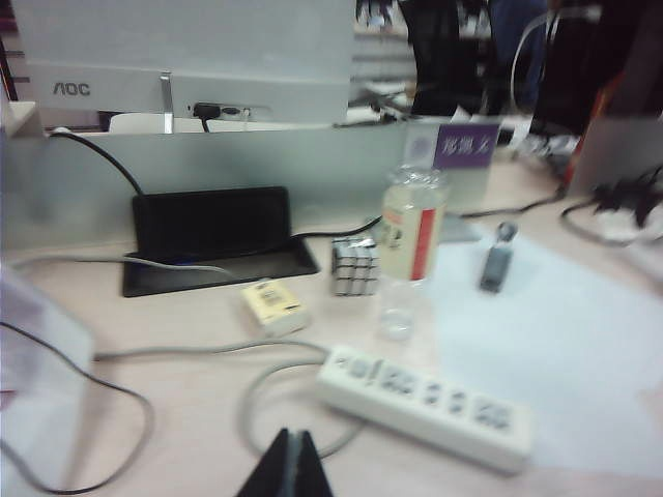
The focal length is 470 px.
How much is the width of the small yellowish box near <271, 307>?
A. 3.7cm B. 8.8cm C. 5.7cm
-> C
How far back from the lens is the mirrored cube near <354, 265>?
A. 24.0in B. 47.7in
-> A
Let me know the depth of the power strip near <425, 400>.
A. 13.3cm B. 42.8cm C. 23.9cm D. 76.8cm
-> B
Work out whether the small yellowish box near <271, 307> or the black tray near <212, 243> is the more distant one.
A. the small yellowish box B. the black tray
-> B
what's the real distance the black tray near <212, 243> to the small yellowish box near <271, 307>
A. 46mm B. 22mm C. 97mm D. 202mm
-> D
